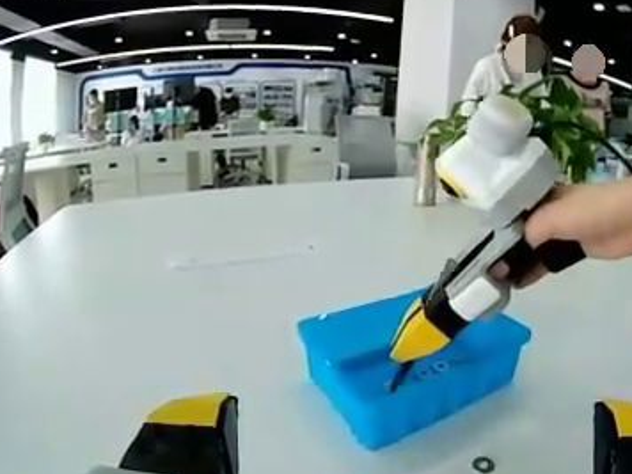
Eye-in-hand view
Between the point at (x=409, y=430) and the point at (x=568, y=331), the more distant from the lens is the point at (x=568, y=331).
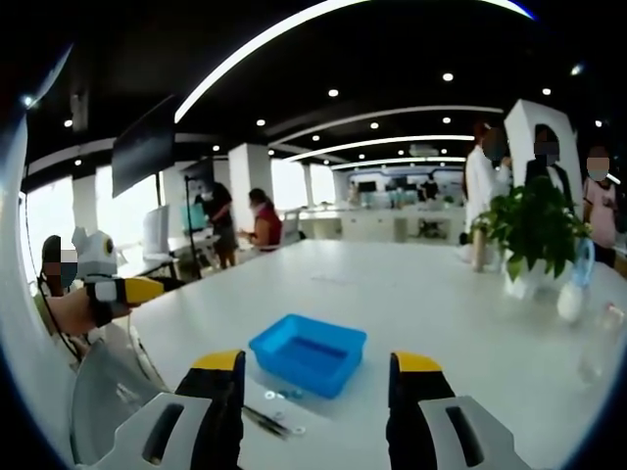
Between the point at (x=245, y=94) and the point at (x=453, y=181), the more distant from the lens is the point at (x=453, y=181).
